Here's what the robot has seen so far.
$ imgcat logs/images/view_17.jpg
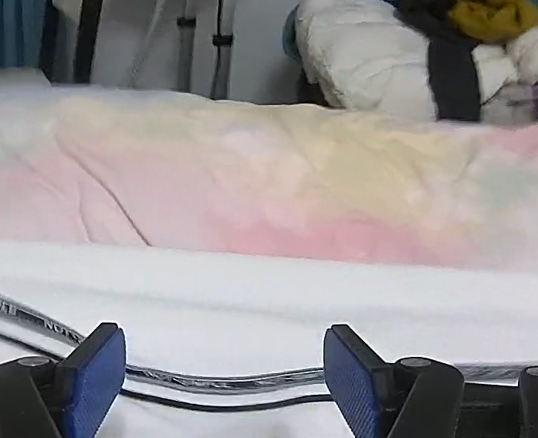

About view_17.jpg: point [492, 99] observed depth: 1115mm
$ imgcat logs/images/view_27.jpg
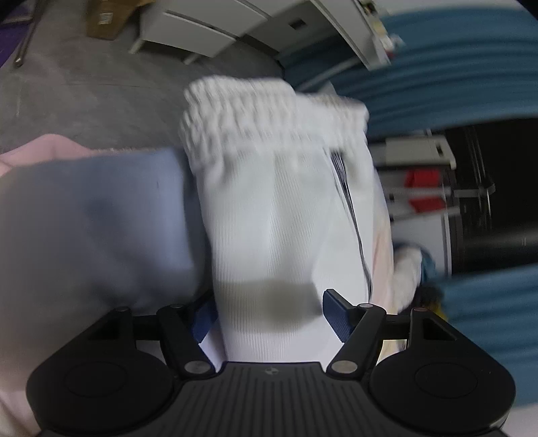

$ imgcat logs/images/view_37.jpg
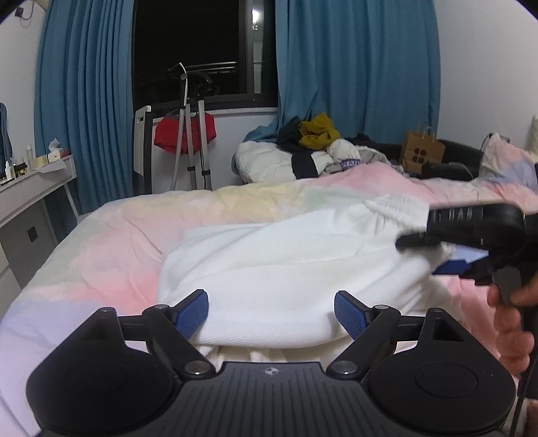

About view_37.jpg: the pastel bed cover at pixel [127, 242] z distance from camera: 412mm
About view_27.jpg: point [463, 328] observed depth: 1282mm
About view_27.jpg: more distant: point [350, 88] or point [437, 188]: point [350, 88]
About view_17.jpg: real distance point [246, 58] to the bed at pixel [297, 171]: 1168mm
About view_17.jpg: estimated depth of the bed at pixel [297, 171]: 542mm
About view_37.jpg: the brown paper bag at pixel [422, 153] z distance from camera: 1469mm
